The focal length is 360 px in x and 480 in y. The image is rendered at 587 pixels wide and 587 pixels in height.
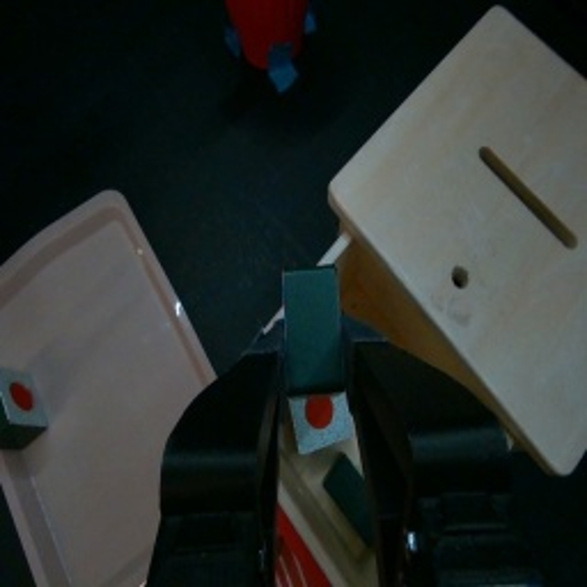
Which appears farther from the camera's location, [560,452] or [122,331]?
[122,331]

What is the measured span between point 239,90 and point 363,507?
0.947 feet

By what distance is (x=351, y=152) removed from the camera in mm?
319

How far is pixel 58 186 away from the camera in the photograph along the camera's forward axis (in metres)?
0.316

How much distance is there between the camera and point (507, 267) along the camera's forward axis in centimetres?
17.5

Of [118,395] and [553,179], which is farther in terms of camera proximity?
[118,395]

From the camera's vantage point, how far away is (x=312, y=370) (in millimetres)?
120

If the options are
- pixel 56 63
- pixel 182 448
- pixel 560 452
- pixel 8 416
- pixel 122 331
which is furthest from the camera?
pixel 56 63

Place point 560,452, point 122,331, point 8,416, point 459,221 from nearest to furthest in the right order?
point 560,452 < point 459,221 < point 8,416 < point 122,331

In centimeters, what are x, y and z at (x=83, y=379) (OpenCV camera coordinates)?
(-15.7, 4.9, 26.5)

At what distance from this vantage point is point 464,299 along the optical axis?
0.171m

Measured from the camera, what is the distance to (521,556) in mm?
64

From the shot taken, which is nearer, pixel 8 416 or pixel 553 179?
pixel 553 179

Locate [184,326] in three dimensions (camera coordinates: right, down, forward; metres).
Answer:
(-0.083, 0.020, 0.269)

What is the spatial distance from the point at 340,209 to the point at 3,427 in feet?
0.771

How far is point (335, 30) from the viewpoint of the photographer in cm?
36.3

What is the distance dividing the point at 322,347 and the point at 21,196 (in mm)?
325

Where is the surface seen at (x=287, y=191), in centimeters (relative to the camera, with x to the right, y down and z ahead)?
(-0.7, -6.4, 30.8)

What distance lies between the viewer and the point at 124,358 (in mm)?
269

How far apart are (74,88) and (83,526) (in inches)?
11.77

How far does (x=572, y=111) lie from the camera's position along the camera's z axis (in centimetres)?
19.7

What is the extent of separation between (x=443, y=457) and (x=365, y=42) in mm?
359

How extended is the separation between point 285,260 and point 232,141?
0.103 meters
